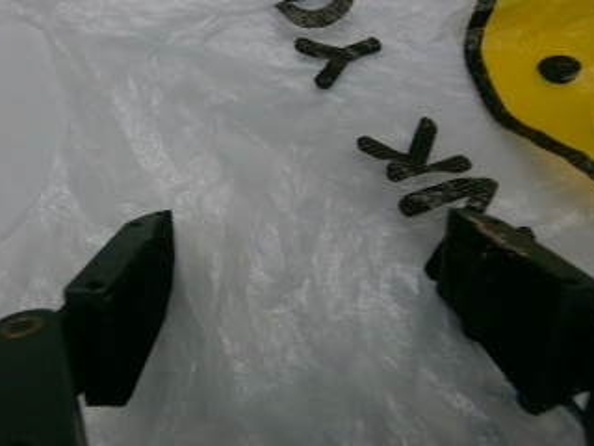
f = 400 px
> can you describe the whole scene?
crinkled, see-through whitish plastic fills most of the view, catching the light along its wrinkles. it has thick black lettering and part of a yellow shape with a black outline and a dot printed toward the upper right. two black gripper fingers reach in from the lower left and right.
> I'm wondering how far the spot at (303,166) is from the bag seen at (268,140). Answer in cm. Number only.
1.5
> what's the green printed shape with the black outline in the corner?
the printed shape with the black outline is actually yellow, not green, and it has a black dot on it.
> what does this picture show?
a close-up of crinkly, whitish plastic with black lettering and part of a yellow design, with two black gripper fingers in front of it.
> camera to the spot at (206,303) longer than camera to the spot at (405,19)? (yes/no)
No
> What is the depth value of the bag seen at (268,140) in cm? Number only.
13.6
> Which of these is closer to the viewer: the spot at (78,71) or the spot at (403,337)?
spot at (403,337)
